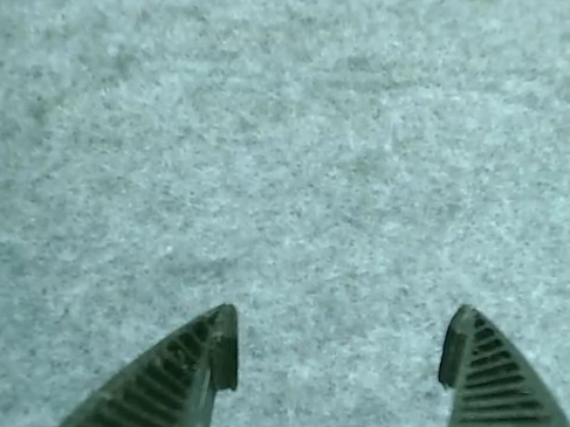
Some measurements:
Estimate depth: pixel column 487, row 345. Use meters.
0.107
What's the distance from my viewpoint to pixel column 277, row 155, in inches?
6.3
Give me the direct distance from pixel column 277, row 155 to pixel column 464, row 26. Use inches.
3.1
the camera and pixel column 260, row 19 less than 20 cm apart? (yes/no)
Yes
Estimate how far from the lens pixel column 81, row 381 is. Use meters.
0.139
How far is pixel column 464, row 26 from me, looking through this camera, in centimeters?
17.8
